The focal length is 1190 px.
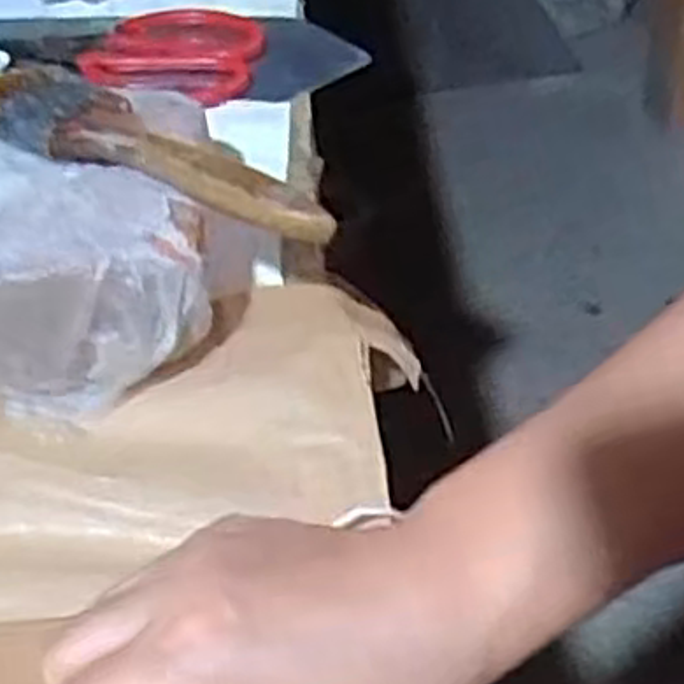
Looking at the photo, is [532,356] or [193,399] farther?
[532,356]

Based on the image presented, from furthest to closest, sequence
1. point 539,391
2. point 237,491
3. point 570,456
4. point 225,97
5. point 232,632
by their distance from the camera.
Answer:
point 539,391 → point 225,97 → point 237,491 → point 570,456 → point 232,632

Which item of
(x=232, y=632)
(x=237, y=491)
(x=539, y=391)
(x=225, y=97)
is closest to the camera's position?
(x=232, y=632)

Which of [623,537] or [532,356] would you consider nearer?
[623,537]

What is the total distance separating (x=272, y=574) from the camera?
0.318 m

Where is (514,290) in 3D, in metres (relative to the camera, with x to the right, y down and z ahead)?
(0.252, -0.076, 1.729)

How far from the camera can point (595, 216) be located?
5.967ft

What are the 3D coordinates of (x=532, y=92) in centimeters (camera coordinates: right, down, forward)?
(30.8, -40.3, 188.9)

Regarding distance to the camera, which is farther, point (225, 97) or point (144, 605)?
point (225, 97)

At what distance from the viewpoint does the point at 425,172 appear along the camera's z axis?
5.924ft

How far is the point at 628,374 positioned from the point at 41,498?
20.6 cm

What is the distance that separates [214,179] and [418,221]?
52.30 inches

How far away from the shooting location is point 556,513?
32.7 centimetres

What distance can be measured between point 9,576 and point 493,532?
17.0 cm

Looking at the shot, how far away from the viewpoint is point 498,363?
5.518 feet

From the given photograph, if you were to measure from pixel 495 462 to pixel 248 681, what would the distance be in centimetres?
9.7

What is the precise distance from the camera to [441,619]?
31.2 centimetres

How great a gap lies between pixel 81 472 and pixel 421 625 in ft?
0.536

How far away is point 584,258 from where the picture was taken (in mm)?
1772

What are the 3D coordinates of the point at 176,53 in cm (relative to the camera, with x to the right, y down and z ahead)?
(-9.3, -16.1, 65.4)

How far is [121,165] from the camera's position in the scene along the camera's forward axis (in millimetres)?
471

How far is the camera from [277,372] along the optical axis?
1.502 feet

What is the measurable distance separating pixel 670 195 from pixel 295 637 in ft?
5.468
